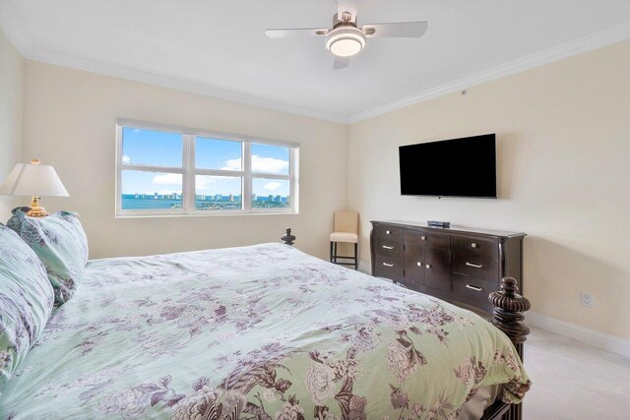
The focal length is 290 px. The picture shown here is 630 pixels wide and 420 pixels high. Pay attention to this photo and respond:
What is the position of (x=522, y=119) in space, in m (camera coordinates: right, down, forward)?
(2.07, -0.90, 2.85)

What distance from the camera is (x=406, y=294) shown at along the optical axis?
137 centimetres

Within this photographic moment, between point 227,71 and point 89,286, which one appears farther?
point 227,71

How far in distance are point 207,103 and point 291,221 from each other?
6.43 feet

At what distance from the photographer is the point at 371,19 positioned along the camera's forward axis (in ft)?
7.23

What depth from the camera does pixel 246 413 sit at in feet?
2.21

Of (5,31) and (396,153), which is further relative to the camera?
(396,153)

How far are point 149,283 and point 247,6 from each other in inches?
78.2

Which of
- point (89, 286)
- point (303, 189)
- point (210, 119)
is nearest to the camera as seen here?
point (89, 286)

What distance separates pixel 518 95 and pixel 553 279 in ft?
5.97

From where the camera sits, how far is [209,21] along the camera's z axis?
7.33 feet

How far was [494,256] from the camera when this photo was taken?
263 centimetres

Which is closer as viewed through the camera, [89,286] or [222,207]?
[89,286]

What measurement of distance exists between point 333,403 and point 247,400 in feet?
0.75

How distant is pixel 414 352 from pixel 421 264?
8.20ft

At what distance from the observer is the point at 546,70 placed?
268cm

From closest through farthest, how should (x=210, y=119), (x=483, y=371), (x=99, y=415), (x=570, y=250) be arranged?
(x=99, y=415)
(x=483, y=371)
(x=570, y=250)
(x=210, y=119)

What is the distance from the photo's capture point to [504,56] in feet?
9.04

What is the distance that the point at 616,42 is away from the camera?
7.57 feet

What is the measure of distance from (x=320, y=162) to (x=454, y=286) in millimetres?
2663

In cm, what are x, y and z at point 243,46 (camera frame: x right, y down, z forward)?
(-65, -149, 260)

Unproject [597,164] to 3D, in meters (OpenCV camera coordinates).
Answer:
(2.38, -0.38, 2.40)

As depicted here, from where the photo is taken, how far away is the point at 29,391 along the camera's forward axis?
68 centimetres
